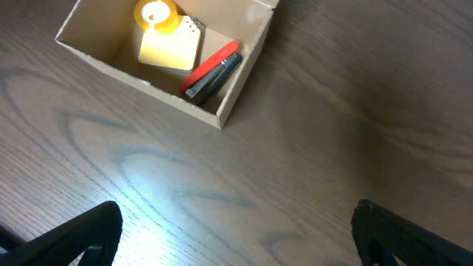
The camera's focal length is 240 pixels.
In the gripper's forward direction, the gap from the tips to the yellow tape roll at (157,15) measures 296 mm.
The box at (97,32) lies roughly 303 mm from the fingertips.
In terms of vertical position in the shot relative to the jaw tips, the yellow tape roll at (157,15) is further up.
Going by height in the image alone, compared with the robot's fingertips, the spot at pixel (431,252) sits lower.
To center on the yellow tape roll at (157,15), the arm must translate left.
